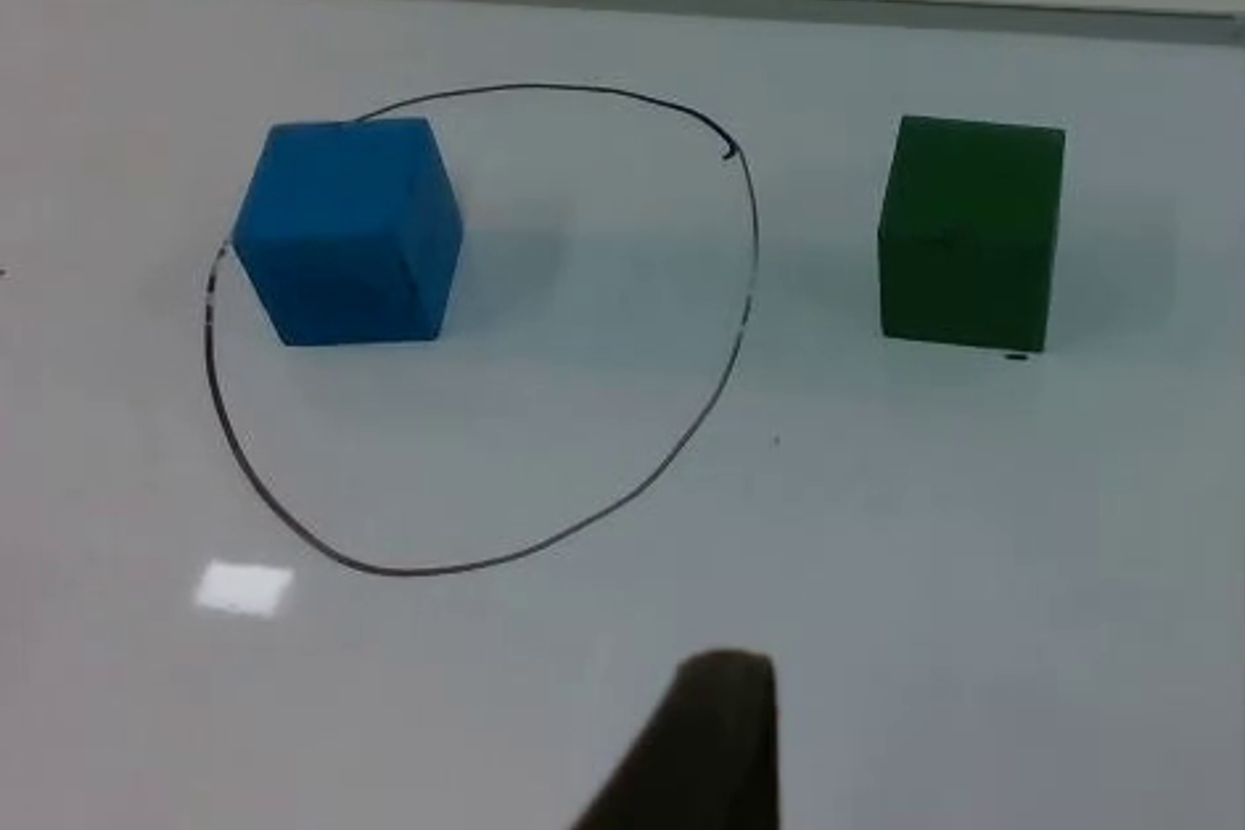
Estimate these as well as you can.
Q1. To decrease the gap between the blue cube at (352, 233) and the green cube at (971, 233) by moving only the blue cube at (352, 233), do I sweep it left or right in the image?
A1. Right.

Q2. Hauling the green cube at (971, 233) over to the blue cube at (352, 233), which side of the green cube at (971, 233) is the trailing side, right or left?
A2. Right.

